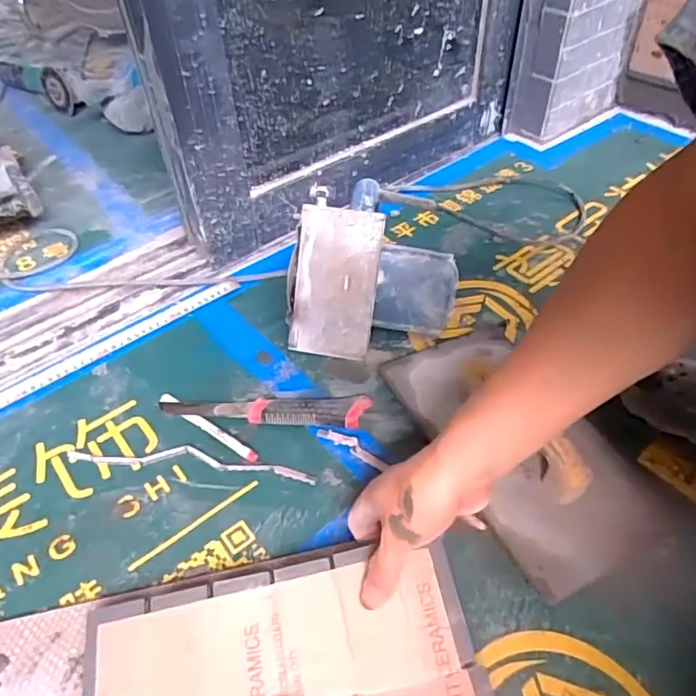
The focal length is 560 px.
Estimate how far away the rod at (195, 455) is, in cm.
57.4
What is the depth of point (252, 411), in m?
0.60
